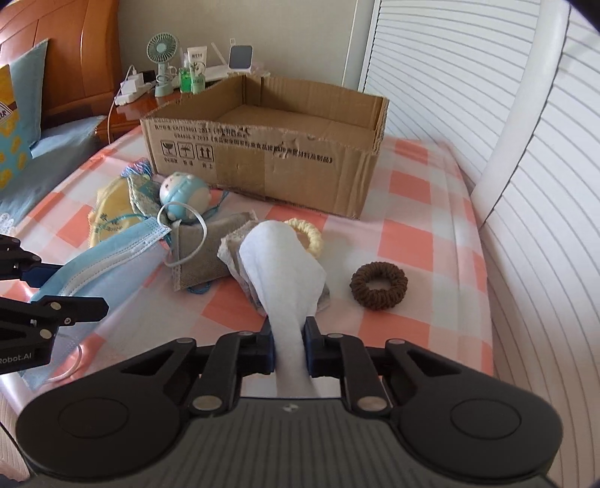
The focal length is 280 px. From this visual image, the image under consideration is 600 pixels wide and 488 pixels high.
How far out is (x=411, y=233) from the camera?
271 mm

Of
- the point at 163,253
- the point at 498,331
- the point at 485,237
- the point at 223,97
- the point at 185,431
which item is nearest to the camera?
the point at 185,431

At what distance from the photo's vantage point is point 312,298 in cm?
13.5

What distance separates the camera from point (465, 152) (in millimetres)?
410

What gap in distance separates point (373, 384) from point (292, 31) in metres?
1.066

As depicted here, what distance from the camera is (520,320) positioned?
26.1cm

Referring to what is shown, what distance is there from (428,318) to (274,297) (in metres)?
0.147

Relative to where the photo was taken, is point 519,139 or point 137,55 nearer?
point 519,139

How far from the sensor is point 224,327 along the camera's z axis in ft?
0.629

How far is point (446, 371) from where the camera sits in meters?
0.067

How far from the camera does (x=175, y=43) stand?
1.942 feet

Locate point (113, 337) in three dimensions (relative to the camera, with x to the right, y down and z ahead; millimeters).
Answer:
(-134, 59, 170)

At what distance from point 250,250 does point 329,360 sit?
0.073 meters

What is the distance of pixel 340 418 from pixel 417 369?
0.096 feet

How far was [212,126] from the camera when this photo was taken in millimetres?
236

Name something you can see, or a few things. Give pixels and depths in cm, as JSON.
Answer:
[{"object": "open brown cardboard box", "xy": [300, 124], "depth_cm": 40.6}, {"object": "white cloth", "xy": [281, 263], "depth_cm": 13.4}]

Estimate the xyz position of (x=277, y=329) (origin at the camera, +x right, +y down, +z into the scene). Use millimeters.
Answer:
(-7, 29, 111)

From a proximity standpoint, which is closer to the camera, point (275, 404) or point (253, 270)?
point (275, 404)
